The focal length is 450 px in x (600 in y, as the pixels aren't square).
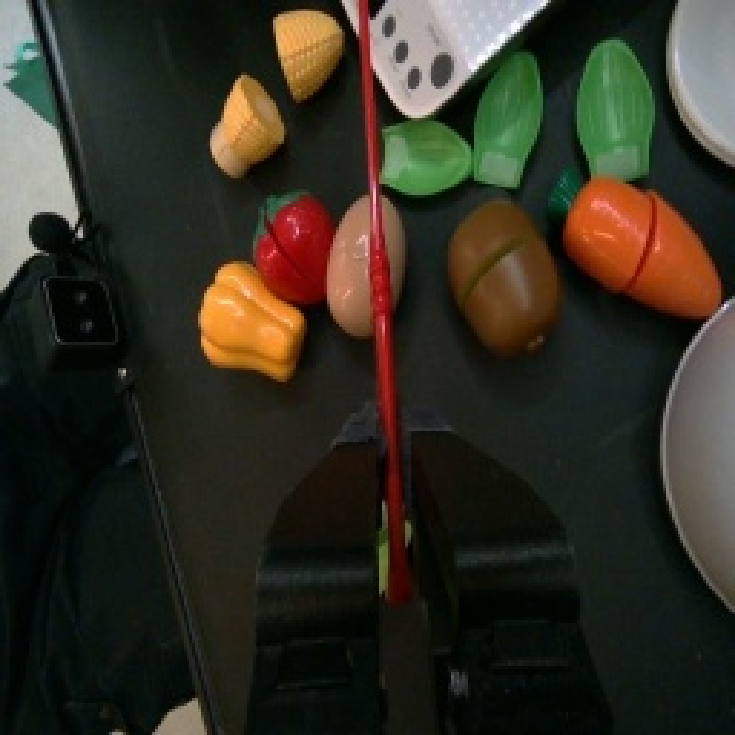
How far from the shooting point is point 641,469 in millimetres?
216

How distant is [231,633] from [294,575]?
25.4 centimetres

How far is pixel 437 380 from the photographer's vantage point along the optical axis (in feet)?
0.838

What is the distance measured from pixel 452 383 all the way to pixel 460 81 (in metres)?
0.119

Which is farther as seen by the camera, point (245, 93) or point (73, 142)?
point (73, 142)

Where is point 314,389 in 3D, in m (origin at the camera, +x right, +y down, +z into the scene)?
(-0.035, 0.011, 0.284)

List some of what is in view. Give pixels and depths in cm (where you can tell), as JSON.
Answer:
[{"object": "red knife", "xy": [371, 274]}, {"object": "strawberry", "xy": [294, 245], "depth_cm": 24.8}]

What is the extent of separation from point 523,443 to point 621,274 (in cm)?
7.8

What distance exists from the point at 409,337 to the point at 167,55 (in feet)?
0.890

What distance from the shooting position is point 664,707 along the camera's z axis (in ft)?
0.671

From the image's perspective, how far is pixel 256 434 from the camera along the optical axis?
296 mm

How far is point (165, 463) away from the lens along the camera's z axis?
32.1 centimetres

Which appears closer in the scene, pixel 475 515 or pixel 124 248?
pixel 475 515

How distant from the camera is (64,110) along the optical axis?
1.296 feet

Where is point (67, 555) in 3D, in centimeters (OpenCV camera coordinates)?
(-29.9, 14.1, 44.1)

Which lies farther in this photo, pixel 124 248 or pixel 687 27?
pixel 124 248

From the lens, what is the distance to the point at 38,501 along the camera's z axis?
0.452 meters

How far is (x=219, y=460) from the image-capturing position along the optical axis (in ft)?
1.000
